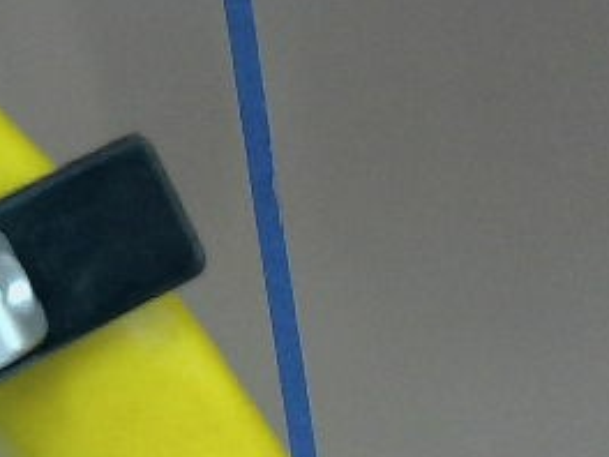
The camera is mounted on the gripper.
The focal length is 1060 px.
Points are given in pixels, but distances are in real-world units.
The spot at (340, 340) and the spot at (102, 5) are six inches apart.
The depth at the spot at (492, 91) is fourteen inches.
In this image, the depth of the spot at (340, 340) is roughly fifteen inches.
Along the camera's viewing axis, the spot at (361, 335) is fifteen inches out.
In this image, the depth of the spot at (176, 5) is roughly fifteen inches.
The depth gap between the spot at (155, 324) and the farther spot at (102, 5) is ten inches.
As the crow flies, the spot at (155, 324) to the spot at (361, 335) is ten inches.
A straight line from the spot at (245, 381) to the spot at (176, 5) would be six inches long.
